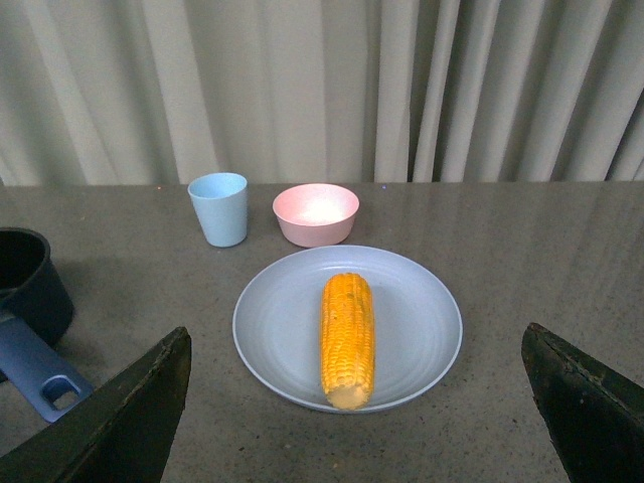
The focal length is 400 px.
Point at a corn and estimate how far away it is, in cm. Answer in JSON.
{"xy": [347, 324], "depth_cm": 34.3}
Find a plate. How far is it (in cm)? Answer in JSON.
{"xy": [276, 319], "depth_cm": 42.5}
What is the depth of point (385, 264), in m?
0.476
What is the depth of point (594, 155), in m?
0.680
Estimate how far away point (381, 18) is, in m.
0.571
